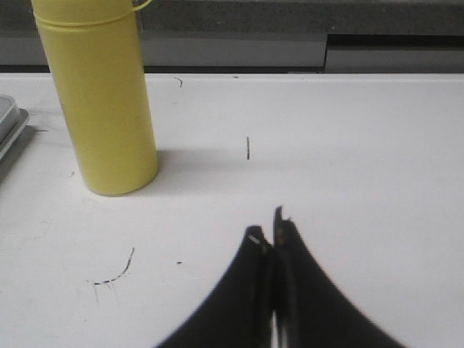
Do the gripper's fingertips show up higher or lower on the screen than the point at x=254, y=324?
higher
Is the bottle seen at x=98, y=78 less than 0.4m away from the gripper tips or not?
yes
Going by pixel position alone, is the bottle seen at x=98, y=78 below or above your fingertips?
above
